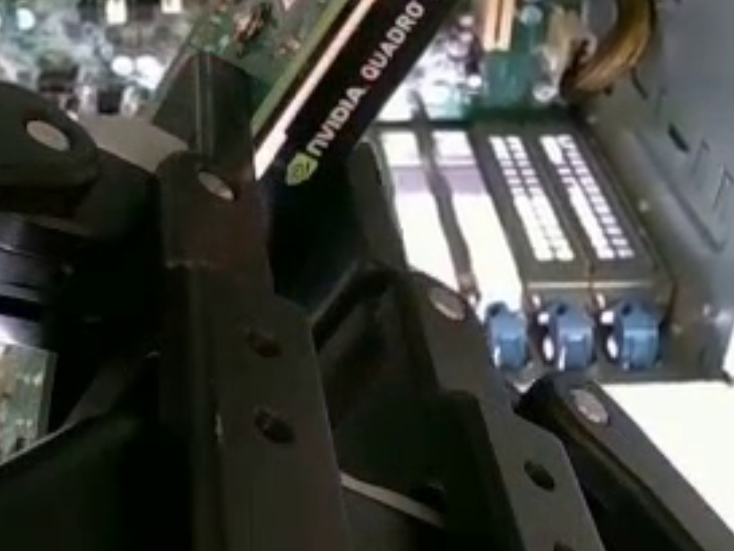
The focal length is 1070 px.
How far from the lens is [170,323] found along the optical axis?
0.095m

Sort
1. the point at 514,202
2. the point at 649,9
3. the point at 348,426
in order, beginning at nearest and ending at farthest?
the point at 348,426 → the point at 649,9 → the point at 514,202

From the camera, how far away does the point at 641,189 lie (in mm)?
379

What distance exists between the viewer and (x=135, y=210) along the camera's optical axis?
0.115m

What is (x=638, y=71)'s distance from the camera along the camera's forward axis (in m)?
0.377

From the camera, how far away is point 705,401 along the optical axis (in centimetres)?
32.4

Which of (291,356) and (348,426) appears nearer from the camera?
(291,356)

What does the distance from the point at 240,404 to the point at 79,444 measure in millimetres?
13

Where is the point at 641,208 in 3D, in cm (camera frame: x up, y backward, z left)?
(2.4, -37.9, -9.3)

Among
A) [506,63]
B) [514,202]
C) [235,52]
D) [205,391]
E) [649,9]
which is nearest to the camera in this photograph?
[205,391]

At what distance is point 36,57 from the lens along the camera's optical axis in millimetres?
391

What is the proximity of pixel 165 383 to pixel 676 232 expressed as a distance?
286mm

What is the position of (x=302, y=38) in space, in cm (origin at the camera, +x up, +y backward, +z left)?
(3.1, -13.6, 0.8)

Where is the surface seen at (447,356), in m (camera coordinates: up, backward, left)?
(-0.008, -0.111, -0.008)

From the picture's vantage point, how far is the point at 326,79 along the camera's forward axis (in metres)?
0.134

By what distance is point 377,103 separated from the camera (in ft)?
0.450

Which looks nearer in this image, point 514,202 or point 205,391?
point 205,391

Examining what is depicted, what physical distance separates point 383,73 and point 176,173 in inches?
1.24

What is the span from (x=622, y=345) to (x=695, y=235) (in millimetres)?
40

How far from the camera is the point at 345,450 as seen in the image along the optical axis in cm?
11.2

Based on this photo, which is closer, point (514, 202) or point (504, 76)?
point (514, 202)

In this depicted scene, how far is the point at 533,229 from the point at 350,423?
267mm

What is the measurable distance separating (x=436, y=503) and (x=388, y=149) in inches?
12.77
